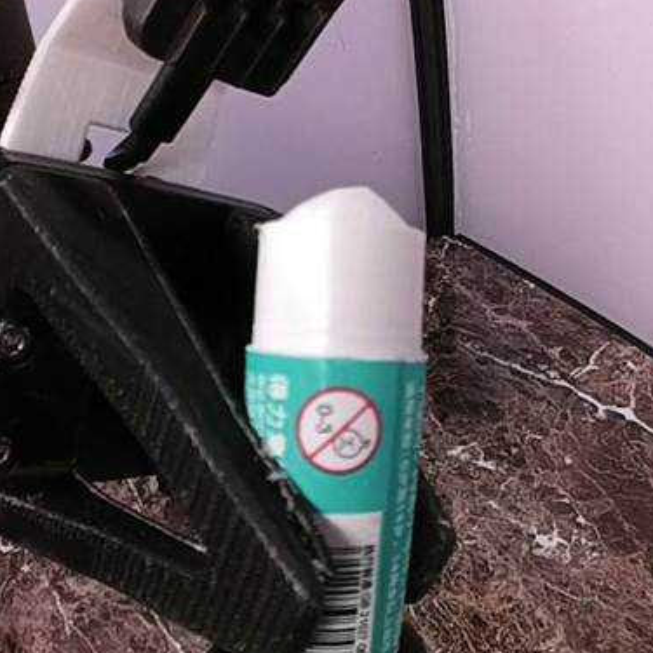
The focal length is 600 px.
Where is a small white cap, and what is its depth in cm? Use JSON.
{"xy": [342, 260], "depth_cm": 6.8}
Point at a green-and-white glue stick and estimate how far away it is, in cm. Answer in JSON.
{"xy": [335, 354], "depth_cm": 6.7}
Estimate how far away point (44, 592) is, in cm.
43.4
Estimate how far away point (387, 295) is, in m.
0.069
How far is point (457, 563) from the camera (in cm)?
41.7
